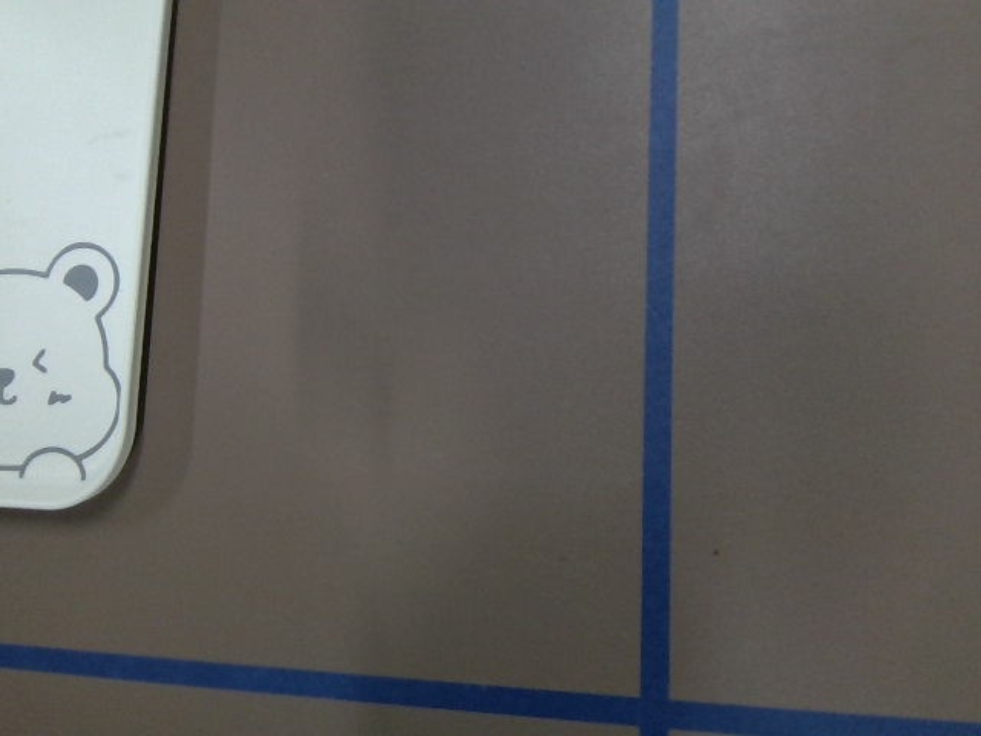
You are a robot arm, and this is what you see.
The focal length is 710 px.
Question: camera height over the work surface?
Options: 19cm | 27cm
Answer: 27cm

